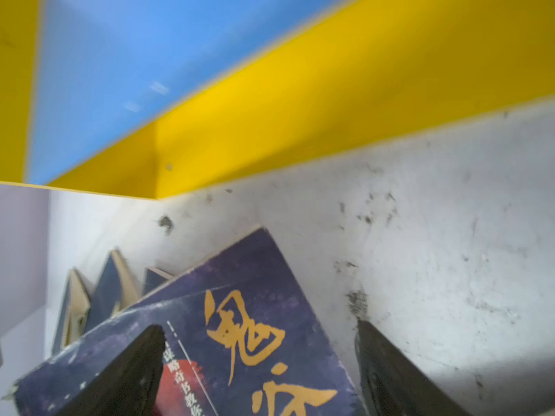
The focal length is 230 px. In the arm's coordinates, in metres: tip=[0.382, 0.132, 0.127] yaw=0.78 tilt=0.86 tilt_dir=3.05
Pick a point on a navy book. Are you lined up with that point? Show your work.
Navy book: at (252, 360)
Spot straight below the gripper: (286, 317)
Error right in the image ≈ -0.016 m
Error up in the image ≈ -0.021 m
Image right, in the arm's axes = (cos(yaw), sin(yaw)) = (cos(0.78), sin(0.78)) = (0.711, 0.703)
Image up, in the arm's axes = (-sin(yaw), cos(yaw)) = (-0.703, 0.711)
Move = error right × image right + error up × image up = -0.016 × (0.711, 0.703) + (-0.021) × (-0.703, 0.711) = (0.003, -0.026) m
New position = tip + move = (0.382, 0.132) + (0.003, -0.026) = (0.385, 0.106) m
Length of the move = √(0.003² + (-0.026)²) = 0.026 m
Lined up (within 0.02 m)? 0.026 ≥ 0.02, so no
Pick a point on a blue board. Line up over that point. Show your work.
Blue board: at (129, 55)
Spot straight below the gripper: (286, 317)
Error right in the image ≈ -0.049 m
Error up in the image ≈ 0.119 m
Image right, in the arm's axes = (cos(yaw), sin(yaw)) = (cos(0.78), sin(0.78)) = (0.711, 0.703)
Image up, in the arm's axes = (-sin(yaw), cos(yaw)) = (-0.703, 0.711)
Move = error right × image right + error up × image up = -0.049 × (0.711, 0.703) + 0.119 × (-0.703, 0.711) = (-0.118, 0.050) m
New position = tip + move = (0.382, 0.132) + (-0.118, 0.050) = (0.264, 0.182) m
Length of the move = √((-0.118)² + 0.050²) = 0.128 m
Lined up before the move (within 0.02 m)? 0.128 ≥ 0.02, so no
